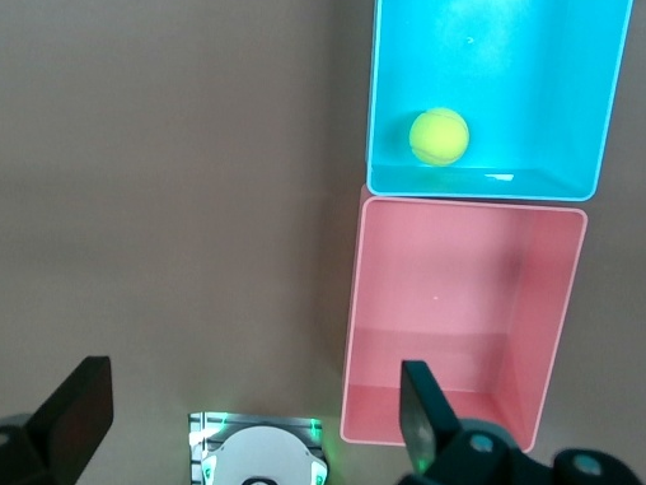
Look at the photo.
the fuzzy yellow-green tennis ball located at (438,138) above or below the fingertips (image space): above
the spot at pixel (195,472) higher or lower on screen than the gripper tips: lower
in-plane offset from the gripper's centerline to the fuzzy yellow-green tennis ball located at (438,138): 0.17 meters right, then 0.07 meters up
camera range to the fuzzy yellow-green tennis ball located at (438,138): 0.54 meters
